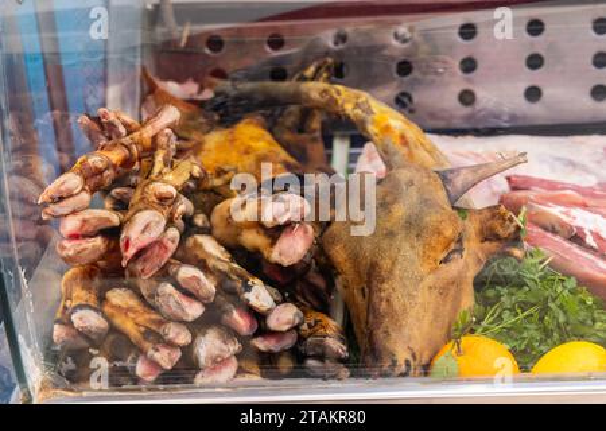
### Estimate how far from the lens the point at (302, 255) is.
Roughly 1130 mm

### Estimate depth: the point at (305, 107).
Roughly 1257 mm

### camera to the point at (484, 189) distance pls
Roughly 1172 mm

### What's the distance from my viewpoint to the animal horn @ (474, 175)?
Roughly 1175 mm

